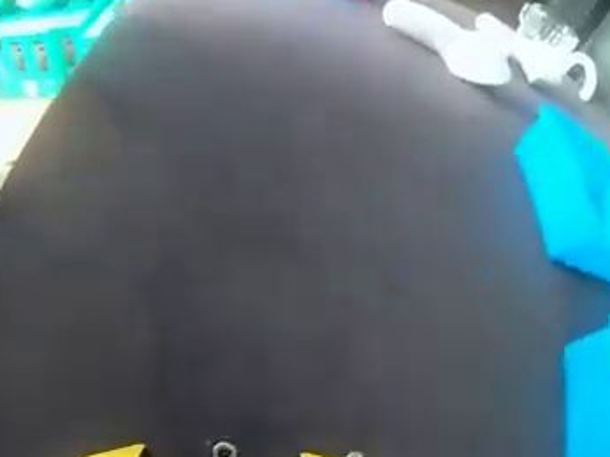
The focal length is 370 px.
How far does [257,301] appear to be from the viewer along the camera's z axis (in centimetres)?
16.1

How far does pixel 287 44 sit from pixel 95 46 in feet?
0.476

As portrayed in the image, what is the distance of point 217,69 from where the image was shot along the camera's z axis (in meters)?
0.233

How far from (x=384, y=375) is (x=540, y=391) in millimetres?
119

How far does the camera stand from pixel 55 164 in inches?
6.60

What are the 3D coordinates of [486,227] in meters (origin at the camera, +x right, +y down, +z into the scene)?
(0.120, -0.004, 0.227)

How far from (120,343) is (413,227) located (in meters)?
0.163

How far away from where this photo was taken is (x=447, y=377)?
0.169 m

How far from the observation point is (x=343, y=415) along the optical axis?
0.147 m

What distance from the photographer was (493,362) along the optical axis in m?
0.181

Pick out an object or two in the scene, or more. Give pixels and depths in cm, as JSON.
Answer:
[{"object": "green crate", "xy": [29, 46], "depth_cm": 86.3}, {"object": "dark worktop", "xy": [264, 197], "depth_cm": 18.9}]

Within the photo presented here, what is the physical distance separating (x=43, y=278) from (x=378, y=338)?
0.160m

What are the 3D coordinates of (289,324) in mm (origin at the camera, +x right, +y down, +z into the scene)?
(-6, 42, 160)

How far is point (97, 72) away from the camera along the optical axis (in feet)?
0.686

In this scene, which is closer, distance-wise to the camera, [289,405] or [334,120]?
[289,405]

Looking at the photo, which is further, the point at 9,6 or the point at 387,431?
the point at 9,6

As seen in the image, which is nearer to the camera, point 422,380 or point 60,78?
point 422,380

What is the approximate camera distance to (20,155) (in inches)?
6.49
